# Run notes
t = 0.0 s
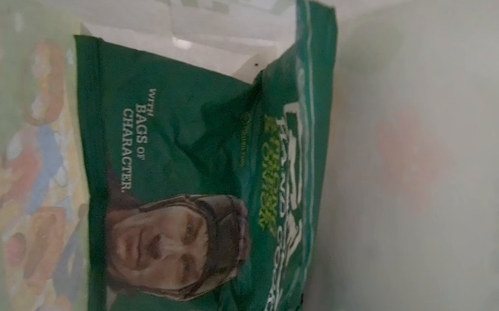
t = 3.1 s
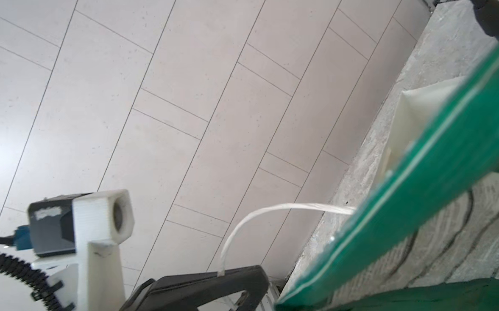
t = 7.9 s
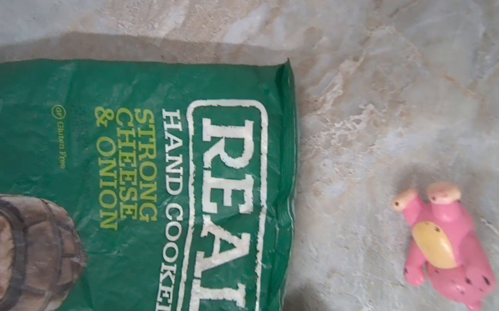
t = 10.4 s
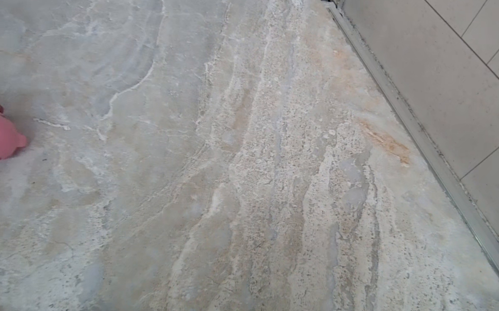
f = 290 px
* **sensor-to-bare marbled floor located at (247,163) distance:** 224 millimetres
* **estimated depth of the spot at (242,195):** 208 millimetres
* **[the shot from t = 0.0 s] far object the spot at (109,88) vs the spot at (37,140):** The spot at (109,88)
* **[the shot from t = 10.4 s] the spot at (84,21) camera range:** 311 millimetres
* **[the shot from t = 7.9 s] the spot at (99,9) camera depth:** 220 millimetres
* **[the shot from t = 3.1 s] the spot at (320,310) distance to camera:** 91 millimetres
